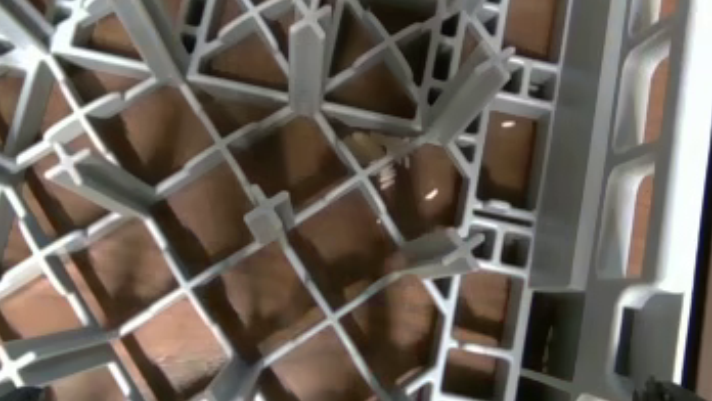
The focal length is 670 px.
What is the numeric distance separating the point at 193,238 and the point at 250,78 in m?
0.068

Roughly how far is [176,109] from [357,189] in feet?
0.256

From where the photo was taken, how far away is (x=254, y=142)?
261 mm

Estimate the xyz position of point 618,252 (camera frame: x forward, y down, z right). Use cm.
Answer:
(21.0, 1.6, 8.2)

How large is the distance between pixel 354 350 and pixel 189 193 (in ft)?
0.290

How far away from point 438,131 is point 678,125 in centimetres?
8.9

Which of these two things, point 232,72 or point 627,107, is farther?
point 232,72

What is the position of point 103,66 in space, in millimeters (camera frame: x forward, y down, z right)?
(257, -53, -99)

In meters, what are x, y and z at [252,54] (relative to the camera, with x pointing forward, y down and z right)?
(0.267, -0.059, -0.042)

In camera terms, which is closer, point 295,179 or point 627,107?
point 627,107

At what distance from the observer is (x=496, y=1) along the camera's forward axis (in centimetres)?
27.6

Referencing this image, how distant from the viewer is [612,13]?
9.20 inches

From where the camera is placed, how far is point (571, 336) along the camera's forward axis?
8.78 inches

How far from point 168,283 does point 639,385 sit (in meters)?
0.167

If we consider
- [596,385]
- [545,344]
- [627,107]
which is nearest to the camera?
[596,385]

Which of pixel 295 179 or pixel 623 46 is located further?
pixel 295 179

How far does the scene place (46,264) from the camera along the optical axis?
24.0cm

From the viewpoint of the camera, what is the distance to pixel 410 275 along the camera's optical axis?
248 mm

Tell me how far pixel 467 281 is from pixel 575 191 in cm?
5.7

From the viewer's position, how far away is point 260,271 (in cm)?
25.9

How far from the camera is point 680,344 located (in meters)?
0.173

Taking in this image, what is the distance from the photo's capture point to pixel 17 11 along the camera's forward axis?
0.222 meters

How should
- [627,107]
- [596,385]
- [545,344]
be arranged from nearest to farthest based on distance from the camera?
[596,385]
[627,107]
[545,344]
